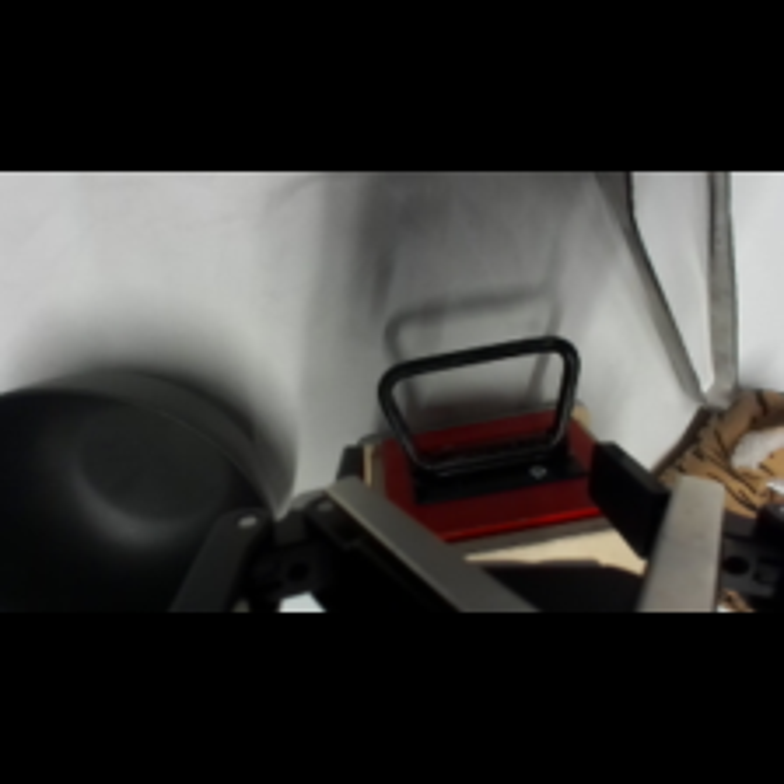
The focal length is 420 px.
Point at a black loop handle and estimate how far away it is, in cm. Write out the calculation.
Pixel: (530, 449)
Edge pixels: (388, 426), (574, 392)
Size in pixels = √((574 - 388)² + (426 - 392)²) = 189 px
Real size ≈ 10.1 cm
Distance = focal length · real size / size in pixels = 420 · 10.1 / 189 = 22.4 cm
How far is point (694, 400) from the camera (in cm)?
29.2
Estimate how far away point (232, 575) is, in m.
0.084
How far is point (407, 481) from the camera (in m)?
0.238
